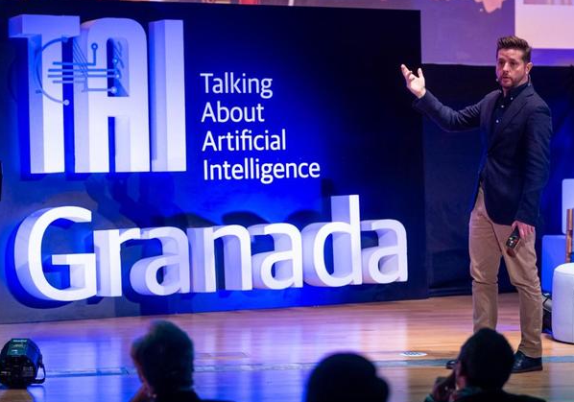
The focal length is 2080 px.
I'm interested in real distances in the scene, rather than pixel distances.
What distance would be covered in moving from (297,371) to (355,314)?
4.02 meters

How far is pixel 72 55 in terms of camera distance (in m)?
13.6

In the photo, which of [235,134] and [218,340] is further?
[235,134]

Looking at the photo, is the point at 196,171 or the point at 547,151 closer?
the point at 547,151

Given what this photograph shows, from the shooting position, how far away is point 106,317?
45.3 feet

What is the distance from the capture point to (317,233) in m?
14.4

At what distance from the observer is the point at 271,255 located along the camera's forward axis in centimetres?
1418

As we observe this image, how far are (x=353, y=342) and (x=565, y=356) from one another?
5.06ft

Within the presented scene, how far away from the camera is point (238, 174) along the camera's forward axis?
47.3 ft

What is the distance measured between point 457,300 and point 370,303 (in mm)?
661

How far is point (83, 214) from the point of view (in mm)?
13532

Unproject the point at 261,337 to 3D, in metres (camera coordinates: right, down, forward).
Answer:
(-0.15, 0.80, 12.23)

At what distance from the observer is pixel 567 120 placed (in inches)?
635

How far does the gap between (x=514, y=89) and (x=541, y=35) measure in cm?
631

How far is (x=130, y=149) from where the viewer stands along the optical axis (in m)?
13.8

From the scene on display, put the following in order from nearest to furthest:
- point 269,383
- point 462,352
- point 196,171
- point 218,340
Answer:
point 462,352 → point 269,383 → point 218,340 → point 196,171

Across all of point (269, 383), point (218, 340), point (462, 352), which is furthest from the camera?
point (218, 340)

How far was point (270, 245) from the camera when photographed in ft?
47.8

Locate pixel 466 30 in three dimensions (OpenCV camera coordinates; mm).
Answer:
(1362, -1300, 15823)

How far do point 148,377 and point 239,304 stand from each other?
893 cm

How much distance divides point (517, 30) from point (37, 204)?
4.41 meters

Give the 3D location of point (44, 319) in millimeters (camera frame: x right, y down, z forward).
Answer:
(-1577, 768, 13558)

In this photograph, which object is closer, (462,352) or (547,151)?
(462,352)
